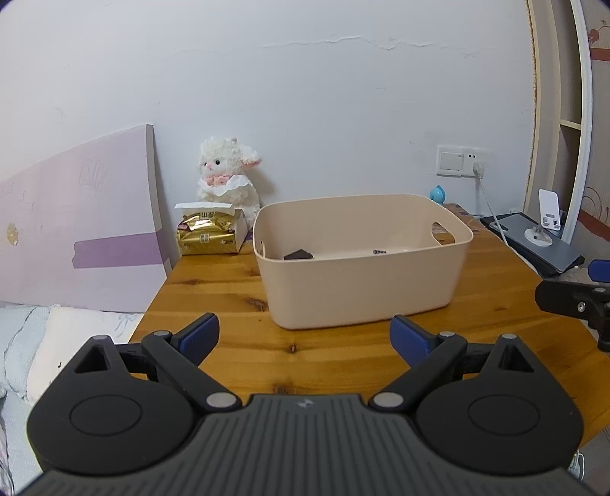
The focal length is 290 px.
farther one between the point at 234,232 and the point at 544,293: point at 234,232
depth at the point at 81,107 (centimeters): 59.1
farther from viewpoint the point at 424,21 vs the point at 210,342: point at 424,21
the point at 512,61 observed depth (centimeters): 56.7
